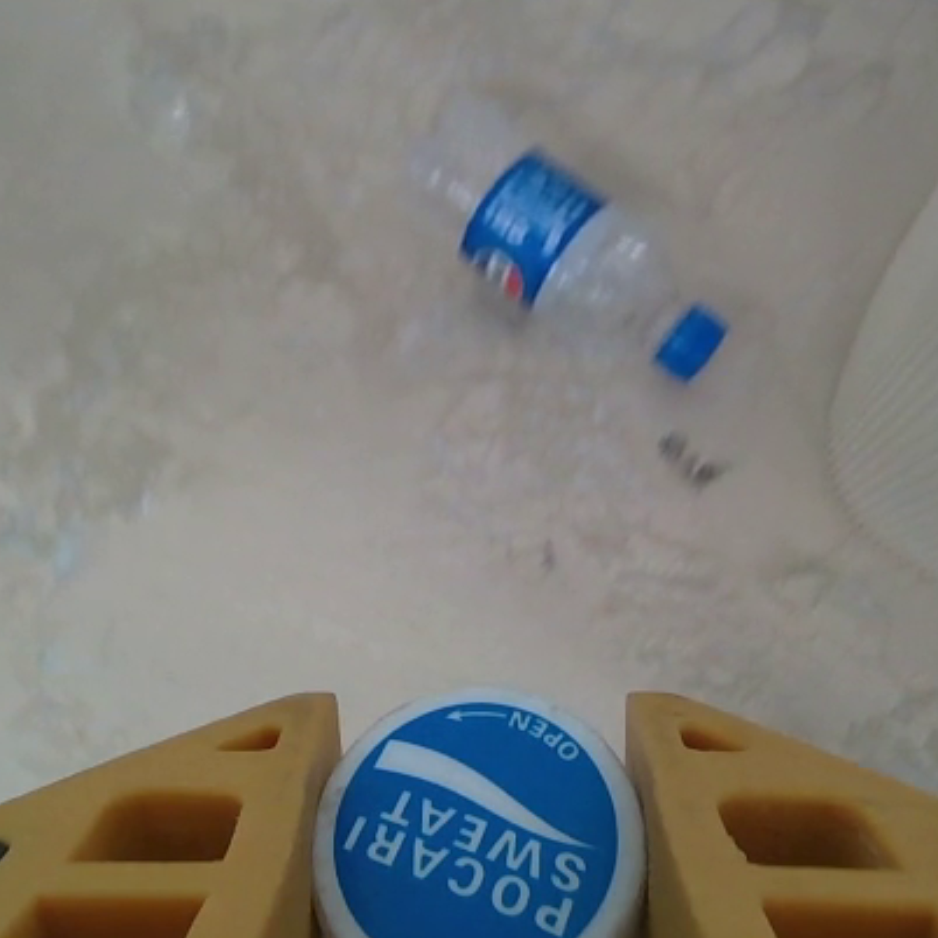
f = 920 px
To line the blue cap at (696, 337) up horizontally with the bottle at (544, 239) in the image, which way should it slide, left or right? left
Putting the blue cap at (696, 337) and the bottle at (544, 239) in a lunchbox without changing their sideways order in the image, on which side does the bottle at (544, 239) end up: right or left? left
